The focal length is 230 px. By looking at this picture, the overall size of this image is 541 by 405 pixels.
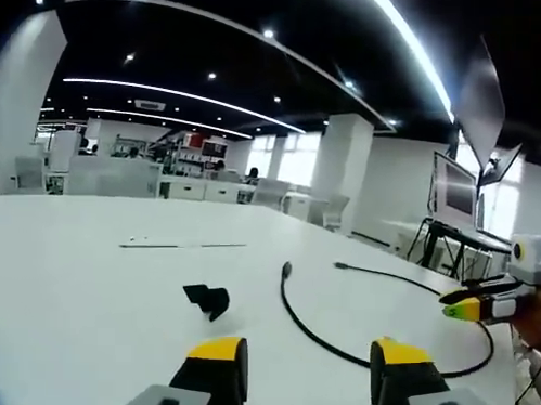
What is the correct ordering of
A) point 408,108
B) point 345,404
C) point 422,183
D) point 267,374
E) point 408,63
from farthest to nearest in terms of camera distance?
1. point 422,183
2. point 408,108
3. point 408,63
4. point 267,374
5. point 345,404

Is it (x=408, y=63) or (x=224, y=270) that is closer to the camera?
(x=224, y=270)

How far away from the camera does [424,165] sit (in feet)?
13.560

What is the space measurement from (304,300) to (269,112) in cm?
575.9

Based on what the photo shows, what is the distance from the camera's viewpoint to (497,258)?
1.820m

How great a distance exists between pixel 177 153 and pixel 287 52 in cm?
388.4

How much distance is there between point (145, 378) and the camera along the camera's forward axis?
0.400ft

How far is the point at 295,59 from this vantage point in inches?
118.75

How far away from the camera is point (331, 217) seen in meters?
3.615

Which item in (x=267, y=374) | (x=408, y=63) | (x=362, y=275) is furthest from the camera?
(x=408, y=63)

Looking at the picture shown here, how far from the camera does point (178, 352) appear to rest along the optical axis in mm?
164

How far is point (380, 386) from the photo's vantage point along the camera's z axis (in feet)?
0.204

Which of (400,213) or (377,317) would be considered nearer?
(377,317)

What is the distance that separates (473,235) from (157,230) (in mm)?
870

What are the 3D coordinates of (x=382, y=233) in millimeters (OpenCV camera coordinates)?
(2504, 661, 4687)

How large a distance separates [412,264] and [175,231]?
0.677m

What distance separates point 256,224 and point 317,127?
5.411 m

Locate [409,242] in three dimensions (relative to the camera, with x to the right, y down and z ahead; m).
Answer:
(1.331, 0.358, 1.892)

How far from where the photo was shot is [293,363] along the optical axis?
0.176 metres

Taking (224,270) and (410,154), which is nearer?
(224,270)

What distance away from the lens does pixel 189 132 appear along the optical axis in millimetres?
6116

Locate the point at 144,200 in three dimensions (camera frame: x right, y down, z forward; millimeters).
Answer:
(-535, -22, 867)

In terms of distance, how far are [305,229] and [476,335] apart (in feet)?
2.227
